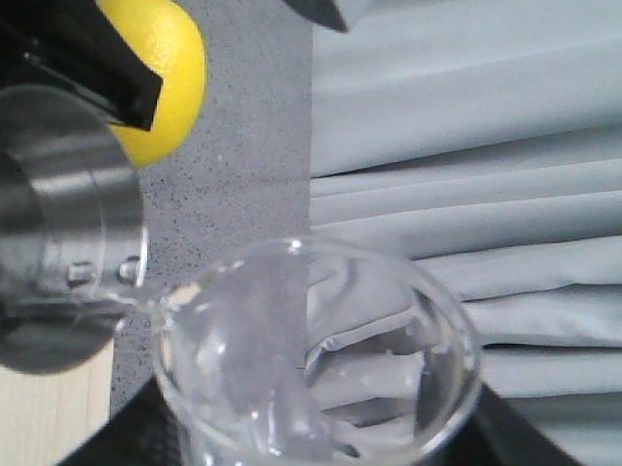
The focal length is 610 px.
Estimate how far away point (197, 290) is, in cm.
10.3
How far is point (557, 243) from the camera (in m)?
0.560
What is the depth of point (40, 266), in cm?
11.8
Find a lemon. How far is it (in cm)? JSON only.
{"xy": [153, 24], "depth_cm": 27.0}
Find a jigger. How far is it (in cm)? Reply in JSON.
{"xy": [29, 211], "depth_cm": 11.4}
